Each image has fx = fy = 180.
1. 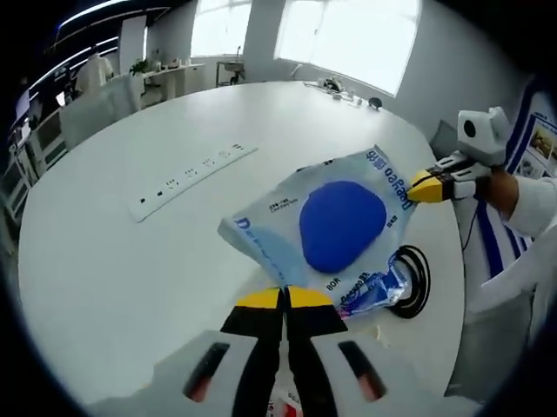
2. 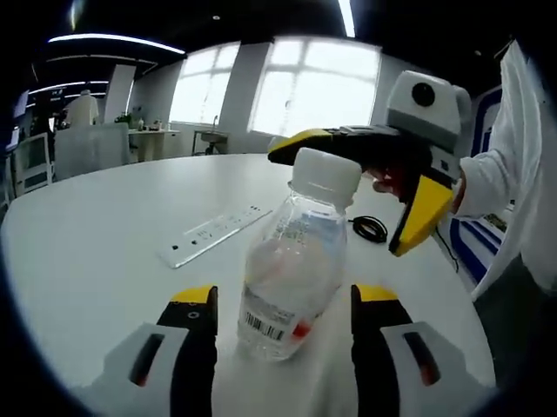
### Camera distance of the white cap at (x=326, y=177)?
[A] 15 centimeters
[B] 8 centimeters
B

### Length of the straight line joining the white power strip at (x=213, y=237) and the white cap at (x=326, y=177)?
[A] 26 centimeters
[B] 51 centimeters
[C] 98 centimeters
A

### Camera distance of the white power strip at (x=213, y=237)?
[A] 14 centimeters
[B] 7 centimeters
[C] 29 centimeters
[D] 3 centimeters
C

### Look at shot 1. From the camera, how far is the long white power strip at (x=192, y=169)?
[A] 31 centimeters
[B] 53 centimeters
A

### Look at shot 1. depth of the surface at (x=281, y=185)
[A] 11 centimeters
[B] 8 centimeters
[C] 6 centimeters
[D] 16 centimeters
D

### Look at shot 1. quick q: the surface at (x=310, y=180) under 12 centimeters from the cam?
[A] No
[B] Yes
A

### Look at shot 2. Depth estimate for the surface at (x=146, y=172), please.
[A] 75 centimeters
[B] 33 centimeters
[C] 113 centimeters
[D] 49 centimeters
D

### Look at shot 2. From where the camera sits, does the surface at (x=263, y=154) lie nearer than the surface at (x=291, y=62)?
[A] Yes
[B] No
A

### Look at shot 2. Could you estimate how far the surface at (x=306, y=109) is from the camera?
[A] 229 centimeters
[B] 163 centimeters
A

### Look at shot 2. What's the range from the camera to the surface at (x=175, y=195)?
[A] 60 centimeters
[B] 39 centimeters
B

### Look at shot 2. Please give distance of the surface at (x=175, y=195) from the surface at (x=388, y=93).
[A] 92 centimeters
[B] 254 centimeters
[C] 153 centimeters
B

